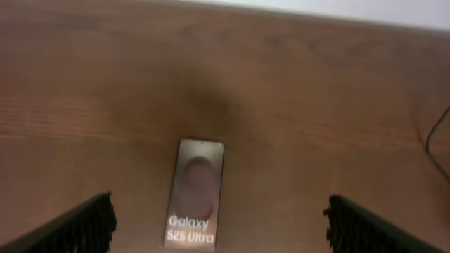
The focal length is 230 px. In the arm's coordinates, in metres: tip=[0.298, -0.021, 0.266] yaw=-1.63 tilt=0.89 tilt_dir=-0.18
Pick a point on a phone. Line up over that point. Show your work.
Phone: at (195, 183)
Where the gripper would land: (198, 222)
Error right in the picture ≈ -0.006 m
Error up in the picture ≈ 0.058 m
Picture right, in the arm's axes = (cos(yaw), sin(yaw)) = (cos(-1.63), sin(-1.63)) = (-0.059, -0.998)
Picture up, in the arm's axes = (-sin(yaw), cos(yaw)) = (0.998, -0.059)
Move = error right · picture right + error up · picture up = -0.006 · (-0.059, -0.998) + 0.058 · (0.998, -0.059) = (0.058, 0.003) m
Target = tip + move = (0.298, -0.021) + (0.058, 0.003) = (0.356, -0.018) m
Length of the move = √(0.058² + 0.003²) = 0.058 m
Lined up to begin with (within 0.02 m)? 0.058 ≥ 0.02, so no
